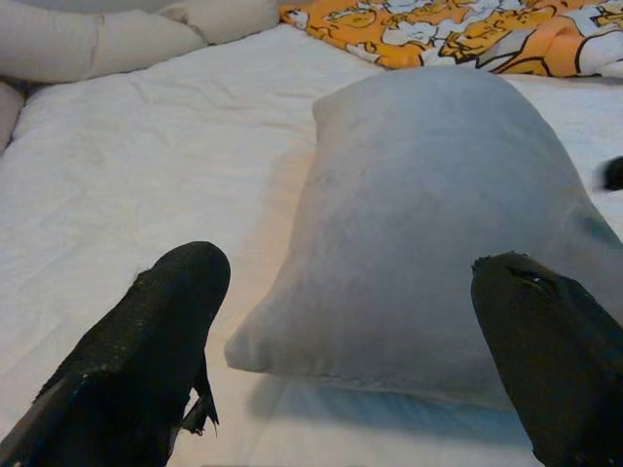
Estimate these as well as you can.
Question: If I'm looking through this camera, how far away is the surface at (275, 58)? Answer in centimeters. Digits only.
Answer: 89.3

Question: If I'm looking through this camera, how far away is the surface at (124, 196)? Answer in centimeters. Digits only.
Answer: 54.2

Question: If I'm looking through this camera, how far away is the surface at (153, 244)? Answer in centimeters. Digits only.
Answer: 45.6

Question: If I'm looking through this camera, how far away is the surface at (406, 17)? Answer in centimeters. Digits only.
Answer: 99.3

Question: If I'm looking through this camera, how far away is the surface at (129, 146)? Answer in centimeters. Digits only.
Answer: 65.5

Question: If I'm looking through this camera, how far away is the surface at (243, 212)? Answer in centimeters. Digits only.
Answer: 48.5

